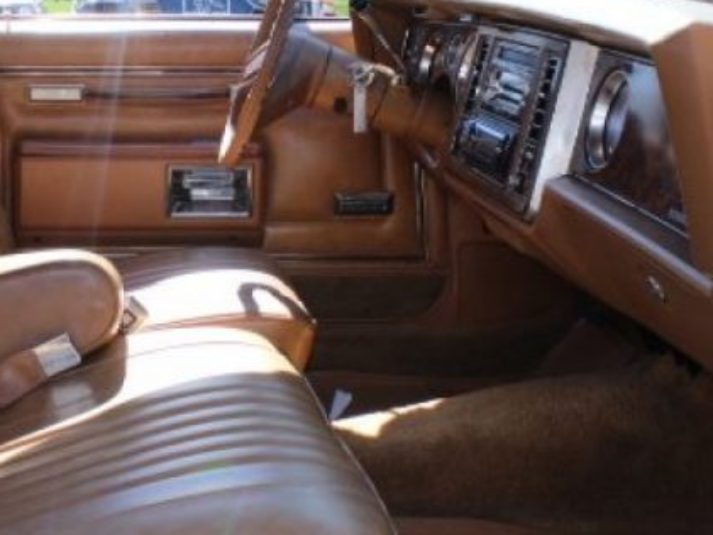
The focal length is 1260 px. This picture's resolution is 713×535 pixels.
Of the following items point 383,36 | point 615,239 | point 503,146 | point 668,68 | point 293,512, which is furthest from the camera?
point 383,36

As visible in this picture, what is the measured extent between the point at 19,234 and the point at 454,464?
1.39m

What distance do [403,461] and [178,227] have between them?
1.08 metres

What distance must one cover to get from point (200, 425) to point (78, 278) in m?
0.59

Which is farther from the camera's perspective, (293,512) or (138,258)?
(138,258)

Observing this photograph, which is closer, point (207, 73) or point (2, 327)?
point (2, 327)

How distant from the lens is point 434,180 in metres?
3.17

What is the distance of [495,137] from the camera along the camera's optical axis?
2.48 metres

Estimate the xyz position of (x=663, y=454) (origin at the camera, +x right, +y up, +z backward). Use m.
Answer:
(0.58, -0.35, -2.48)

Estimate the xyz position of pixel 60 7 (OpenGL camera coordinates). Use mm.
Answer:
(-779, 685, -3237)

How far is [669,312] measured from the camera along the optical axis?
6.82 feet

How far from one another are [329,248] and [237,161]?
326 mm

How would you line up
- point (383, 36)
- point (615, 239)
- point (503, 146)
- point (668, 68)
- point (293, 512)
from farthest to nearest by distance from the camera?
point (383, 36) → point (503, 146) → point (615, 239) → point (668, 68) → point (293, 512)

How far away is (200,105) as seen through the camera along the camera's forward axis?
10.7 feet

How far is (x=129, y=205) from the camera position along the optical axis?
3.20 m

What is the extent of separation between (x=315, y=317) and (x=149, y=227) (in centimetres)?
49

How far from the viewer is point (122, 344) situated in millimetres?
2188

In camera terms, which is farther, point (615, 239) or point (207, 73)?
point (207, 73)

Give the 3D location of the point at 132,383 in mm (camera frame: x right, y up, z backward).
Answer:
(-348, -181, -1940)

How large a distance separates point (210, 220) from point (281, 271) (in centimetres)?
24

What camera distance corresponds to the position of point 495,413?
249 cm

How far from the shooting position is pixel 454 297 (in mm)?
3212

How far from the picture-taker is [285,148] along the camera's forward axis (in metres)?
3.26
